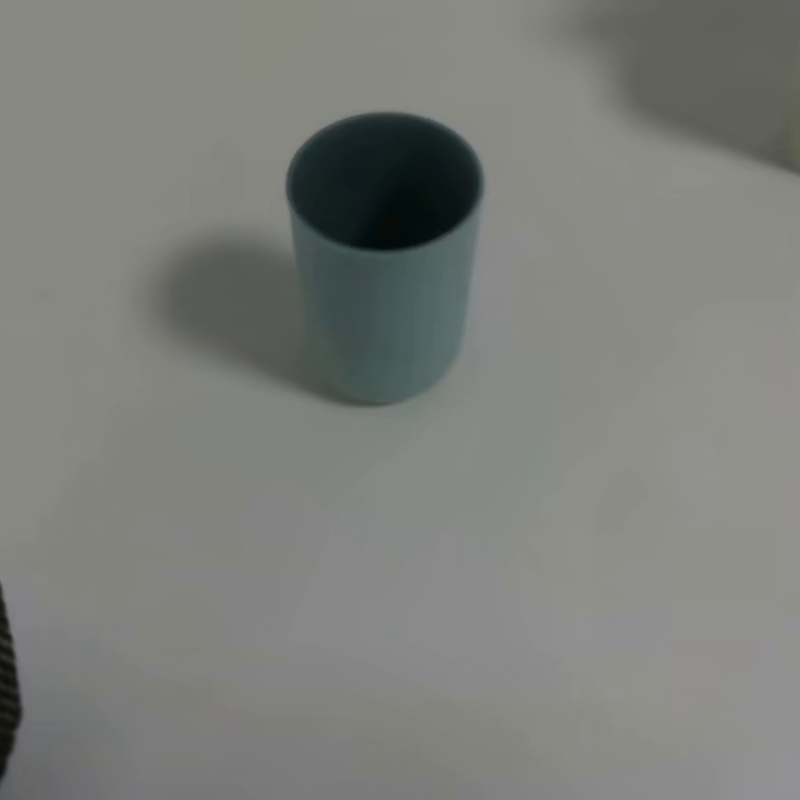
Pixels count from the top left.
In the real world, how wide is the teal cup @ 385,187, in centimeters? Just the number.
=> 5.7
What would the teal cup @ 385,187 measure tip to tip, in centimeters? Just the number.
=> 10.6
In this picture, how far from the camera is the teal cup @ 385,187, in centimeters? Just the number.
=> 35.2
